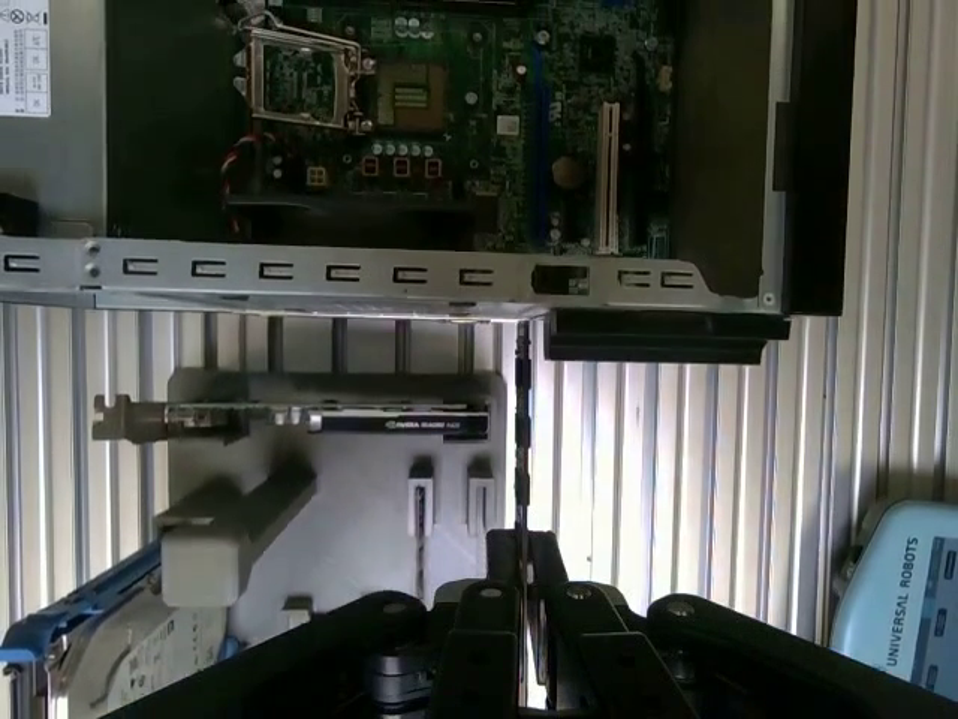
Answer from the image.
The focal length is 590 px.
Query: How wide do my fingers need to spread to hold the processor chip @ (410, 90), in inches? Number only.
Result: 1.5
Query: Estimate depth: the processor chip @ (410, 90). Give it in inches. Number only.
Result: 13.7
